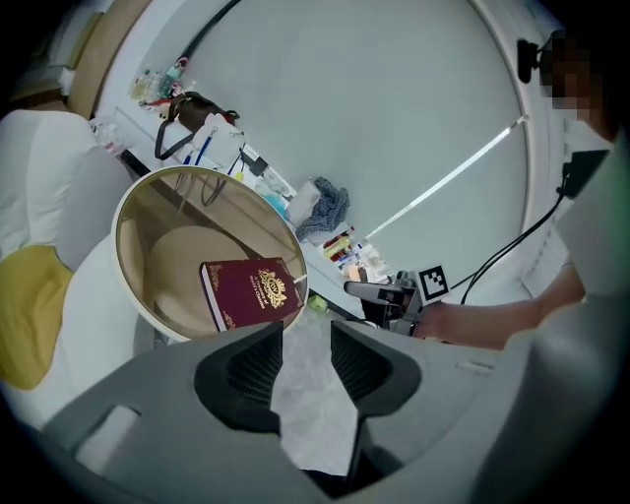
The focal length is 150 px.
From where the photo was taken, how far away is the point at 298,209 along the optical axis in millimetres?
793

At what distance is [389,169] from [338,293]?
0.975 metres

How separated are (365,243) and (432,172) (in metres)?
0.674

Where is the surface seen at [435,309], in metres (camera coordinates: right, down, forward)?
(0.220, 0.109, 0.213)

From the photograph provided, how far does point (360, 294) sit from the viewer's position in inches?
10.29

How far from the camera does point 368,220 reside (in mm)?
966

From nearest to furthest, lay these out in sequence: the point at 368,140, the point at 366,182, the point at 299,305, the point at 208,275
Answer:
the point at 208,275, the point at 299,305, the point at 368,140, the point at 366,182

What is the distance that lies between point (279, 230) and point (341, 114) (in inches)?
27.33

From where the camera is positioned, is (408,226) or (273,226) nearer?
(273,226)

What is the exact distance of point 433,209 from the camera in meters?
0.904

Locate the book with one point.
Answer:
[253, 292]

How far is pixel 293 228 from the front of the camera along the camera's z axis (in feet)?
2.713

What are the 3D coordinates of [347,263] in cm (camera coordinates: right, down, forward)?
(23.2, 9.3, 97.8)

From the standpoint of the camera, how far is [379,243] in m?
1.108

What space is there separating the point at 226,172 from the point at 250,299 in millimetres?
642

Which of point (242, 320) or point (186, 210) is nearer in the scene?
point (242, 320)

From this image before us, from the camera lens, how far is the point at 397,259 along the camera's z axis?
1.210 metres

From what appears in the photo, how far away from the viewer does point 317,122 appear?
637 mm
